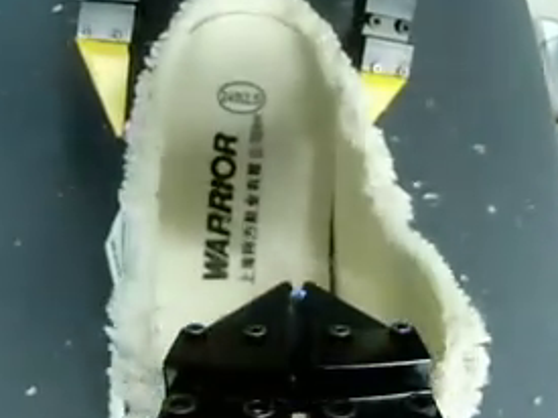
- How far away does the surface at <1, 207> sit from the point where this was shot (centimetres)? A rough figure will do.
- 15 cm from the camera.
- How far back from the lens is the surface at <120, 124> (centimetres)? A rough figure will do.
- Estimated at 14 cm.
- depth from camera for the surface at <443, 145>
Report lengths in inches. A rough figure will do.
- Its depth is about 8 in.
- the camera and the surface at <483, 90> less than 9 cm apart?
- nope
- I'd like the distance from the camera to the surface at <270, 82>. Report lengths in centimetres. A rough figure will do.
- Roughly 15 cm.
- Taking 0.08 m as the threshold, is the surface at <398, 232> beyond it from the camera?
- yep
